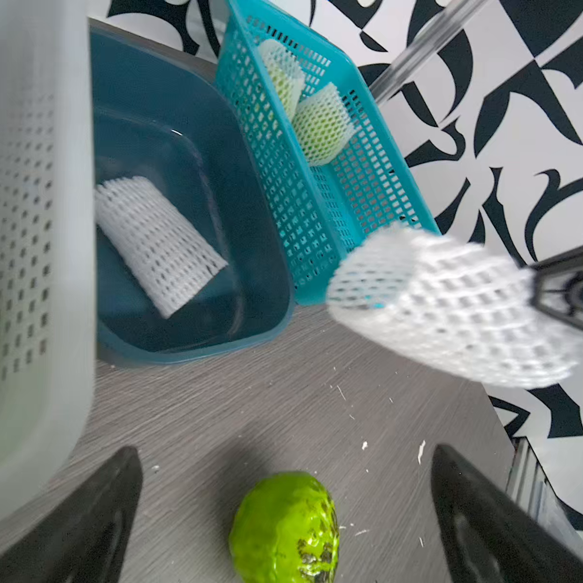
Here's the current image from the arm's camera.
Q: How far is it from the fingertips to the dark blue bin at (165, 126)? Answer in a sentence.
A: The distance separating the dark blue bin at (165, 126) from the fingertips is 32.5 centimeters.
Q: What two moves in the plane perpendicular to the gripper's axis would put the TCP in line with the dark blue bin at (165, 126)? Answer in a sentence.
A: The alignment correction needed for the dark blue bin at (165, 126) in the gripper frame is 11.3 centimeters to the left and 7.0 centimeters up.
